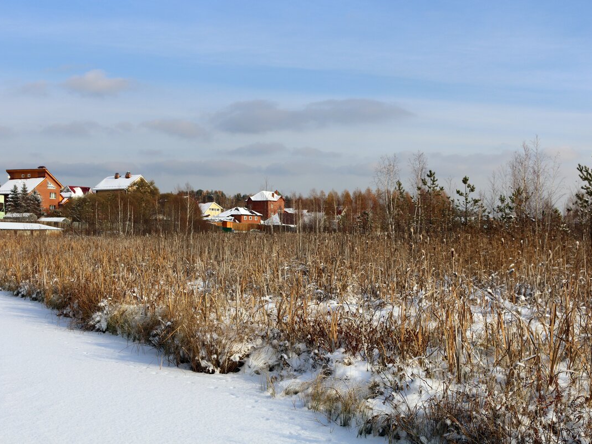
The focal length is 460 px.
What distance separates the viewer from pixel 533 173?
36.7 feet

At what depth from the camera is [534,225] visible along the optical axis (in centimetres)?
1038

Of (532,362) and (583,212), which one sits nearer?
(532,362)

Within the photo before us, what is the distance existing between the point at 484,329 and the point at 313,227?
7305 millimetres

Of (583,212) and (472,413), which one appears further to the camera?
(583,212)

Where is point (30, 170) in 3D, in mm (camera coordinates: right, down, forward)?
(-37273, -7213, 66065)

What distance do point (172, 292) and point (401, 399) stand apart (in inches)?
131

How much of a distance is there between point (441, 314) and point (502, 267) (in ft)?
10.3

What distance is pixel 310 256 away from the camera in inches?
296

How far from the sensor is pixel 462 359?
352cm

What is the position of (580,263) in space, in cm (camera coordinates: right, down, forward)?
(429, 63, 681)

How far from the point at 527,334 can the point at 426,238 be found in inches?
217

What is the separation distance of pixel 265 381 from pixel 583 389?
96.2 inches

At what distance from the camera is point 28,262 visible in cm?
1018

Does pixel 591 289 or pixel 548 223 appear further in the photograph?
pixel 548 223

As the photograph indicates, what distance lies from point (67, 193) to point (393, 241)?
82659mm

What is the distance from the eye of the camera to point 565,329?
3.09m

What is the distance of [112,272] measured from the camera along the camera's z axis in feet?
24.6

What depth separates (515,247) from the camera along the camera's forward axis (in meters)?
8.04

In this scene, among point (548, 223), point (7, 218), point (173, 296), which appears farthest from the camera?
point (7, 218)

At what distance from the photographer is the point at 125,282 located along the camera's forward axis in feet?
22.8

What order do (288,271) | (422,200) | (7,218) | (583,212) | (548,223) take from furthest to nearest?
1. (7,218)
2. (422,200)
3. (583,212)
4. (548,223)
5. (288,271)

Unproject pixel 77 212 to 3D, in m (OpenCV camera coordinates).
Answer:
(-13.66, -0.57, 29.28)
